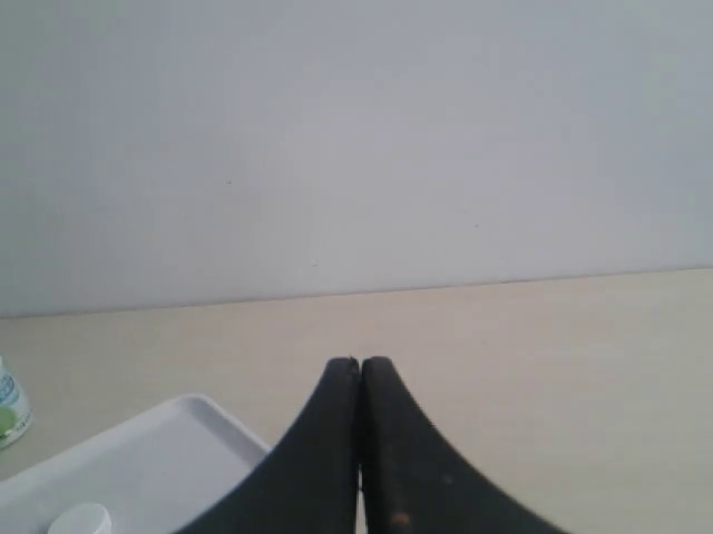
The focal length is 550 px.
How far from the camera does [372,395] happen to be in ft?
0.319

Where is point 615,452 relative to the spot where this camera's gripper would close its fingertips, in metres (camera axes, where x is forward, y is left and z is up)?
(0.303, -0.197, -0.124)

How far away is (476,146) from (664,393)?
317mm

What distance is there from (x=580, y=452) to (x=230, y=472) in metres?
0.272

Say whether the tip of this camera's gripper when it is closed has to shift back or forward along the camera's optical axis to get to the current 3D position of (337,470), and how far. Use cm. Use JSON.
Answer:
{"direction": "back", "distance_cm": 4.5}

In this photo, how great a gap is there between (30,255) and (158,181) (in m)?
0.216

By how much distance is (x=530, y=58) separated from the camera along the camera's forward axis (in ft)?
1.950

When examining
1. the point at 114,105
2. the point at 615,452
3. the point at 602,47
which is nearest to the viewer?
the point at 615,452

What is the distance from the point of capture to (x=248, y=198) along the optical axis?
2.237ft

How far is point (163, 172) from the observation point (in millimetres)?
675

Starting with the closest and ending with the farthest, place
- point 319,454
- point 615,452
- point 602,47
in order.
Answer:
point 319,454
point 615,452
point 602,47

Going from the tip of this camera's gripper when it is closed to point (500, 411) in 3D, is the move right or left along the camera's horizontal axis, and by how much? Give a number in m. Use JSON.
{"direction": "right", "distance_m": 0.125}

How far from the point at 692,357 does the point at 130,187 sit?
64.4 centimetres

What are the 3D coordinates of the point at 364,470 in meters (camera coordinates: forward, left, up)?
(0.101, -0.002, -0.041)

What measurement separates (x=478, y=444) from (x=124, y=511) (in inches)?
10.76

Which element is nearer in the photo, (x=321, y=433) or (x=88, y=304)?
(x=321, y=433)

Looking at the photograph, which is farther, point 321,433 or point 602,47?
point 602,47

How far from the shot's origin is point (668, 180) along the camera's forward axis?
2.100ft

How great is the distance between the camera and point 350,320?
2.156 ft

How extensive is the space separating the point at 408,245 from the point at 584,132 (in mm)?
240

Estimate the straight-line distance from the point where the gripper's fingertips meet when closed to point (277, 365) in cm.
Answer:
47.7

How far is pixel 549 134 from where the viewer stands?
2.054 feet

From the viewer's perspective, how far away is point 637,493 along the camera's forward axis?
0.384 meters

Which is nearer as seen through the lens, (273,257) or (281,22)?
(281,22)

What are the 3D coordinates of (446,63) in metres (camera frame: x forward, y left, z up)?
(0.603, -0.100, 0.199)

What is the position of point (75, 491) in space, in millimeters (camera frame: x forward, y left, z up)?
(434, 219, -192)

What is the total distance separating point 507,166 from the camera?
645 millimetres
